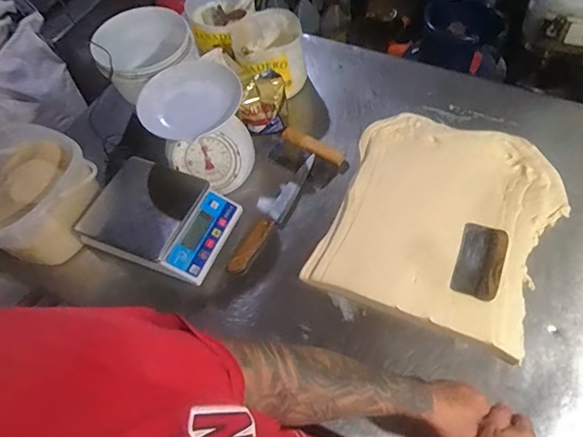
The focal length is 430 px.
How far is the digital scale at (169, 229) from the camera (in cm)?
81.6
